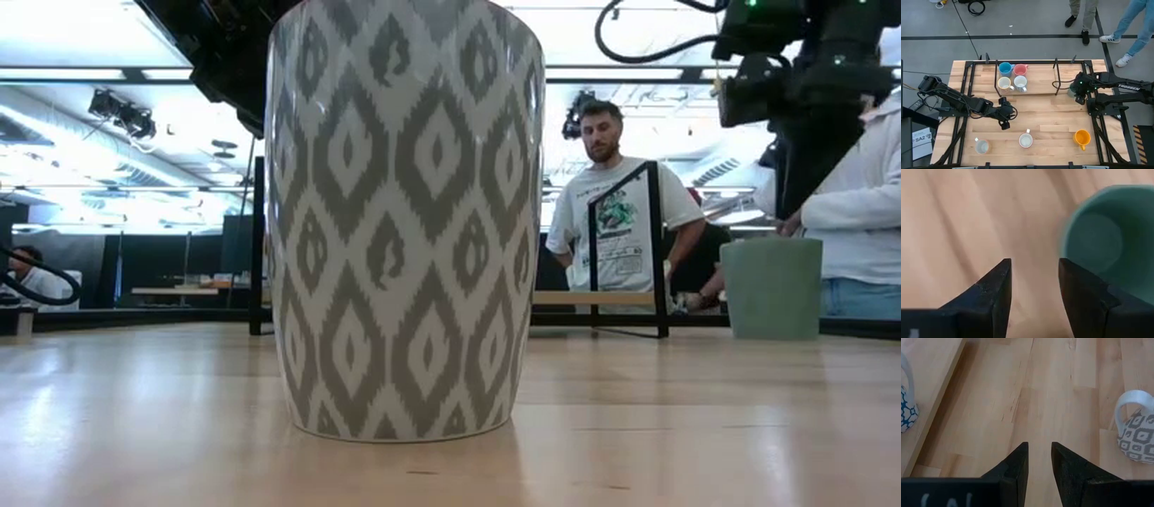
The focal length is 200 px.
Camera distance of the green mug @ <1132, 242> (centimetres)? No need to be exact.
19cm from the camera.
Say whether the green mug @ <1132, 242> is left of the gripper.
no
